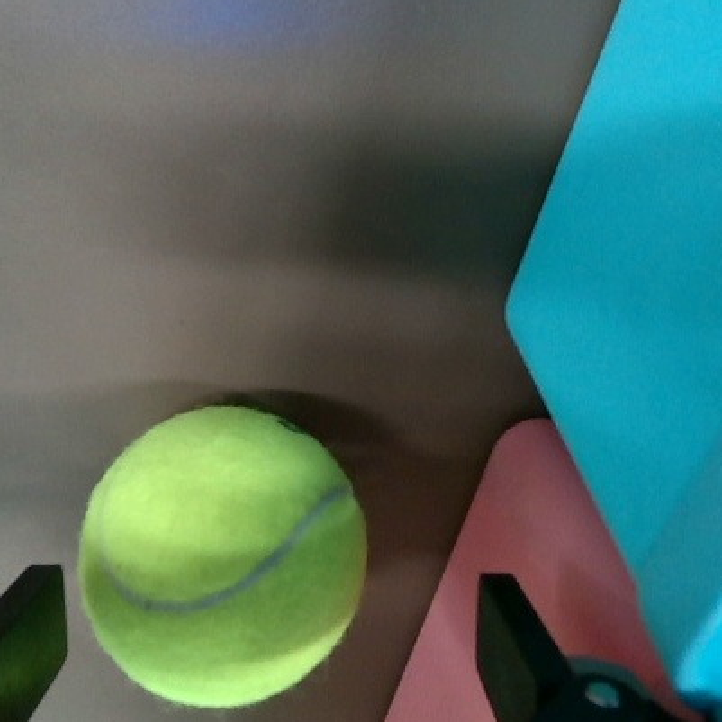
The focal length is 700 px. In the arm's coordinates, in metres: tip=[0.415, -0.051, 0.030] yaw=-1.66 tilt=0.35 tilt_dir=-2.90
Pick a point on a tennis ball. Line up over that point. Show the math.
Tennis ball: at (222, 560)
Spot straight below the gripper: (275, 584)
Offset right in the picture ≈ -0.010 m
Offset up in the picture ≈ 0.025 m
Picture right, in the arm's axes = (cos(yaw), sin(yaw)) = (cos(-1.66), sin(-1.66)) = (-0.089, -0.996)
Picture up, in the arm's axes = (-sin(yaw), cos(yaw)) = (0.996, -0.089)
Move = offset right × picture right + offset up × picture up = -0.010 × (-0.089, -0.996) + 0.025 × (0.996, -0.089) = (0.026, 0.008) m
New position = tip + move = (0.415, -0.051) + (0.026, 0.008) = (0.441, -0.043) m
Length of the move = √(0.026² + 0.008²) = 0.027 m
Lined up before the move (within 0.02 m)? 0.027 ≥ 0.02, so no
